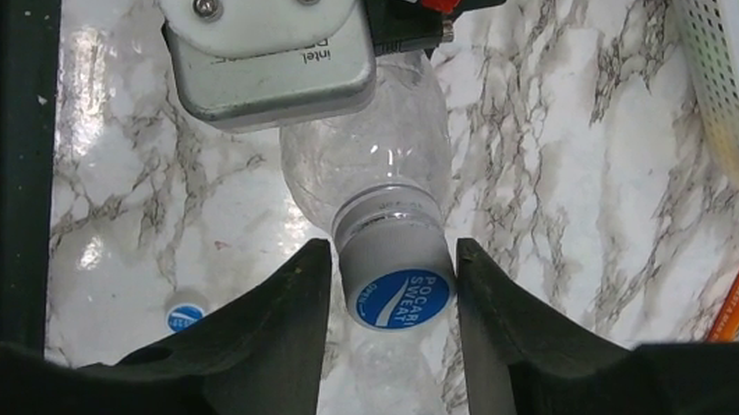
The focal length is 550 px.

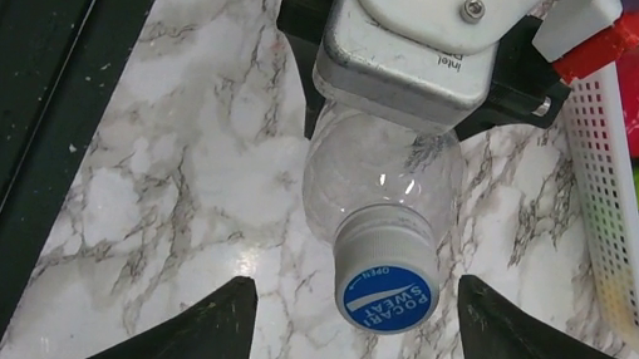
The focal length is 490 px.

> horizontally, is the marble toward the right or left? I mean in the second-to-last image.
right
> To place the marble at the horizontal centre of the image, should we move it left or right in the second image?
right
